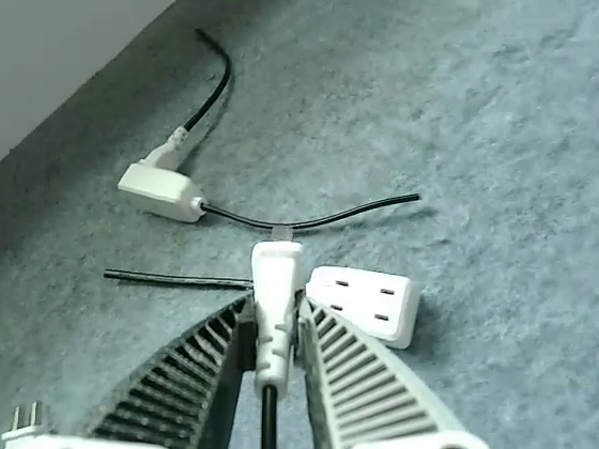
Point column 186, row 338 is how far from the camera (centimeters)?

Looking through the camera, point column 186, row 338 is about 10.6 cm away.

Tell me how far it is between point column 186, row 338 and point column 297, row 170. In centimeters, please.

Straight-line distance, point column 186, row 338 to point column 297, row 170: 19.7 cm.

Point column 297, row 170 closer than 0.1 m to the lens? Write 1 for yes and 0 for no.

0

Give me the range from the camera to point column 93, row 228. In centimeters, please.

In camera coordinates, point column 93, row 228 has a depth of 32.8 cm.

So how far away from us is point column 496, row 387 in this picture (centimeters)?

Point column 496, row 387 sits 20.4 cm from the camera.

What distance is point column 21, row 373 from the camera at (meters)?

The camera is separated from point column 21, row 373 by 0.290 m.

